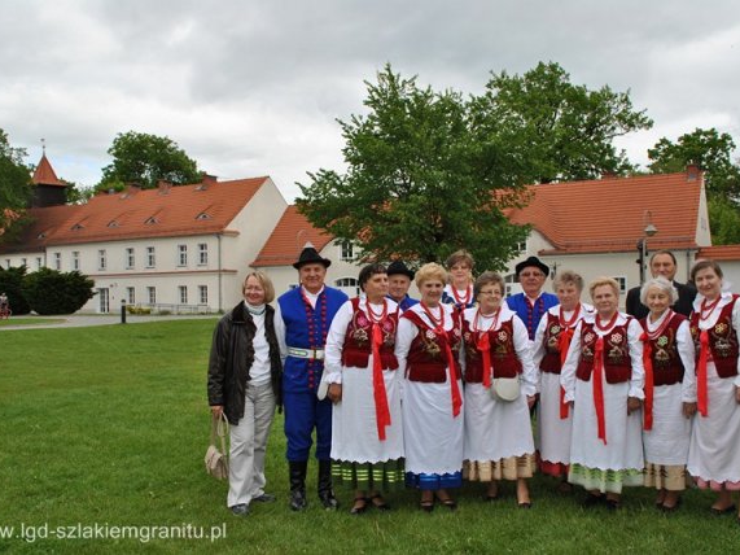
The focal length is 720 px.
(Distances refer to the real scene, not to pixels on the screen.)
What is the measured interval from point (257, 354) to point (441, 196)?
13.1 meters

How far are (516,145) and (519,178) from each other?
0.88 m

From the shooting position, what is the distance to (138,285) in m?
43.4

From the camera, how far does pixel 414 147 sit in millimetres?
18113

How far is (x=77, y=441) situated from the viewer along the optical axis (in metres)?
7.31

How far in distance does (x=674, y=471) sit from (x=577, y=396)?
77 cm

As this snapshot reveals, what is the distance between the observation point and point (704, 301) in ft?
15.7

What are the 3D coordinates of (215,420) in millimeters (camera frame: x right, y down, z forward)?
(-1099, 1021, 5181)

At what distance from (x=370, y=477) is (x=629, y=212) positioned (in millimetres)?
28327

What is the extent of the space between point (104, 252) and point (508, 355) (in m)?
43.8

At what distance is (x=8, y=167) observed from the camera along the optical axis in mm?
48314

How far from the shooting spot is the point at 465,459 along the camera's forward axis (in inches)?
203

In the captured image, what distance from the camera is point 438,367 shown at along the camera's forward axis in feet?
16.2

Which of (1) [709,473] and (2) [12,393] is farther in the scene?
(2) [12,393]

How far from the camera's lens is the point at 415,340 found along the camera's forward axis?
497 cm

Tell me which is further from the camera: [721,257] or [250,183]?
[250,183]

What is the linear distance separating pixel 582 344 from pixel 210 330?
18899mm

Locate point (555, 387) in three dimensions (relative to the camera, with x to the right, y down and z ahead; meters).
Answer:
(1.34, 0.79, 5.22)

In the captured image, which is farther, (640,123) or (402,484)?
(640,123)

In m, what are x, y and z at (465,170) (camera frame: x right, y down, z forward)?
(2.38, -2.66, 17.97)

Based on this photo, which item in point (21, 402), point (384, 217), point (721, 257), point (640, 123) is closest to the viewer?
point (21, 402)

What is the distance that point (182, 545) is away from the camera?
455cm

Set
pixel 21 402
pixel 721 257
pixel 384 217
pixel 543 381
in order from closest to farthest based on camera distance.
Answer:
pixel 543 381 < pixel 21 402 < pixel 384 217 < pixel 721 257
